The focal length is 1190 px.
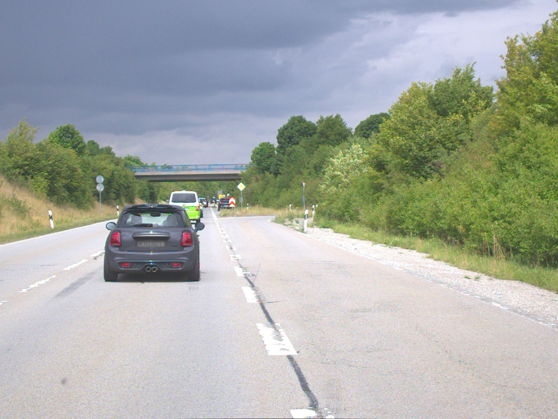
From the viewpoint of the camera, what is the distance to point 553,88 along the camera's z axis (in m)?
37.1

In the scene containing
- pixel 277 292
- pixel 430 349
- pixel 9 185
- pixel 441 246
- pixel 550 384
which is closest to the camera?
pixel 550 384

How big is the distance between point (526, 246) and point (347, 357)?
18.6 meters

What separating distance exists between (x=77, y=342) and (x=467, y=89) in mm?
44798

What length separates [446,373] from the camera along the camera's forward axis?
10.5m

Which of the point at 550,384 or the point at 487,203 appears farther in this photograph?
the point at 487,203

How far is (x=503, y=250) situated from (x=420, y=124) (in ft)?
83.1

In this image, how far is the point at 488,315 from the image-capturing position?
626 inches

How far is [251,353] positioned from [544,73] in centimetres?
2943

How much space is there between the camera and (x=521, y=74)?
43358mm

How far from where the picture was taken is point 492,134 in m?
46.8

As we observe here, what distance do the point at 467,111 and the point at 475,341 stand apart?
142 feet

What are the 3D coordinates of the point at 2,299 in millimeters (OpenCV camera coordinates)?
(-4250, 1381, 18364)

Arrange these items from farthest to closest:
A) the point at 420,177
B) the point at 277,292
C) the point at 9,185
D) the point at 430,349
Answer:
the point at 9,185, the point at 420,177, the point at 277,292, the point at 430,349

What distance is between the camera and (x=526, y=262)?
27780 millimetres

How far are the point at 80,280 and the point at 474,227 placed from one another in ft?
53.2

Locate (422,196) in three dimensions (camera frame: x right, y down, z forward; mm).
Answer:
(5572, -496, 46332)

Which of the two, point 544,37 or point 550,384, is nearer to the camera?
point 550,384

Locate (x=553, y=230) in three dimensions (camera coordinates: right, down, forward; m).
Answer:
(6.08, 0.45, 26.45)

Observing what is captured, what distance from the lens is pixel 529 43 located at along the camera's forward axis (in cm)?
4556

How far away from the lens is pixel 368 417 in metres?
8.41

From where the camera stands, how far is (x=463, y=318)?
15453 mm

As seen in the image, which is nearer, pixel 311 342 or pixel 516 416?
pixel 516 416
